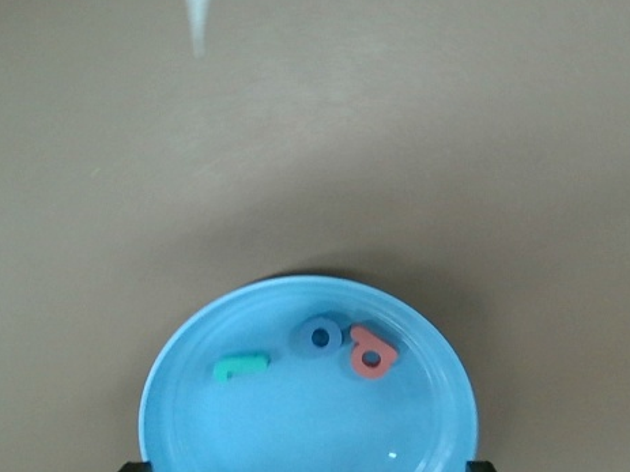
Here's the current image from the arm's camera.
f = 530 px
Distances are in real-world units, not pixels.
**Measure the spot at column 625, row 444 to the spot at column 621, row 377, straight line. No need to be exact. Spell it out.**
Forty-eight millimetres.

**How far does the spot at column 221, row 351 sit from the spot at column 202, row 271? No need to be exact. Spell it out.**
Forty-nine millimetres.

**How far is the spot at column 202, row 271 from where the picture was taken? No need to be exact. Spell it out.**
Three hundred eleven millimetres.

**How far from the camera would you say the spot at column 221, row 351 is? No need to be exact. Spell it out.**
Three hundred eleven millimetres.

